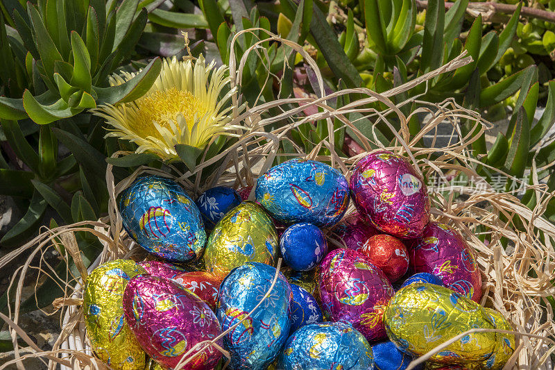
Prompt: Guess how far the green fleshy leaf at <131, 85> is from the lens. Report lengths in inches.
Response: Maybe 17.6 in.

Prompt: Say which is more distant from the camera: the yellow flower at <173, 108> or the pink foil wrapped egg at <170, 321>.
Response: The more distant is the yellow flower.

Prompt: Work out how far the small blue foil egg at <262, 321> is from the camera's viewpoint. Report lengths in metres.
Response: I'd estimate 0.400 m.

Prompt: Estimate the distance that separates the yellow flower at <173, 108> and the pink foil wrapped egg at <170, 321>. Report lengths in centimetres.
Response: 13.8 cm

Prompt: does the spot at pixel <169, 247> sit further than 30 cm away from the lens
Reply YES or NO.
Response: YES

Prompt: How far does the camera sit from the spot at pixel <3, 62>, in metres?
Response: Close to 0.552 m.

